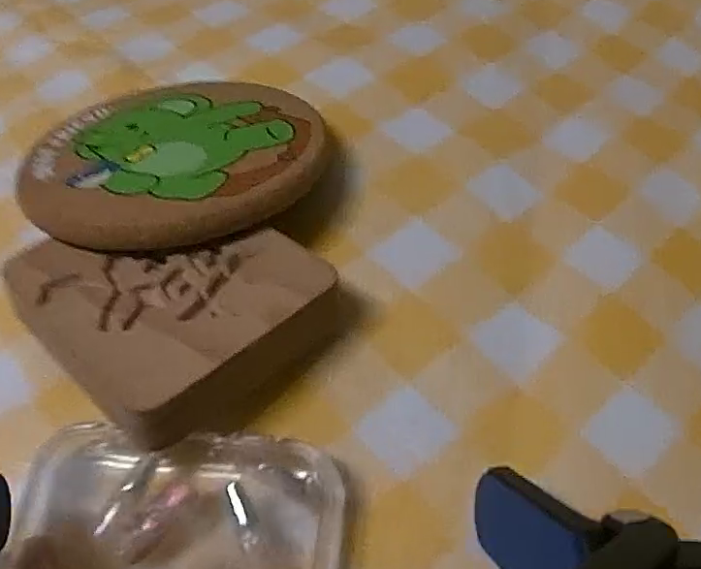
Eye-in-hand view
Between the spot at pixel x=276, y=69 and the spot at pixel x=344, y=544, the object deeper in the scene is the spot at pixel x=276, y=69.
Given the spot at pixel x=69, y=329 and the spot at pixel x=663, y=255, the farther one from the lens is the spot at pixel x=663, y=255.
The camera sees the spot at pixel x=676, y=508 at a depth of fifteen centimetres.
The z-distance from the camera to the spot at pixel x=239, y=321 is sixteen centimetres.
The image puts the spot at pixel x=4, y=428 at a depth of sixteen centimetres.
